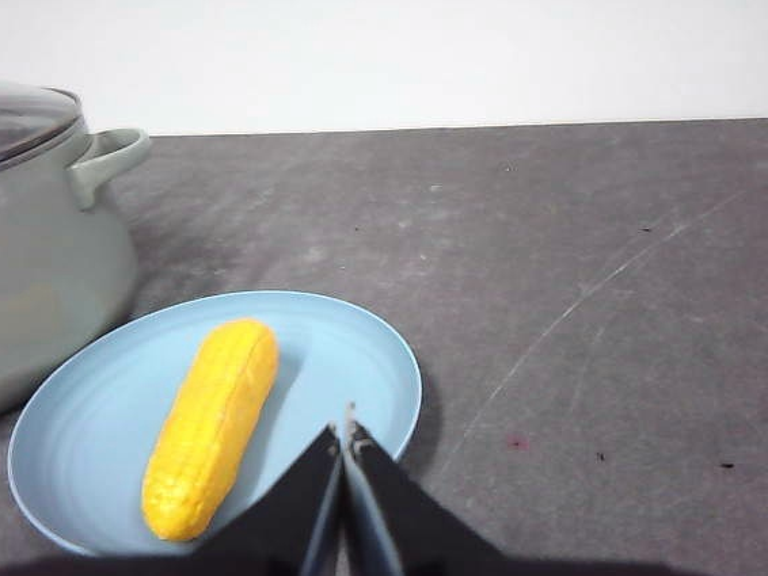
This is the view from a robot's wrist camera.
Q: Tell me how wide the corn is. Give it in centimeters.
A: 3.8
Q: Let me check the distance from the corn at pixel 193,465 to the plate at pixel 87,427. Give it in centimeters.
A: 9.9
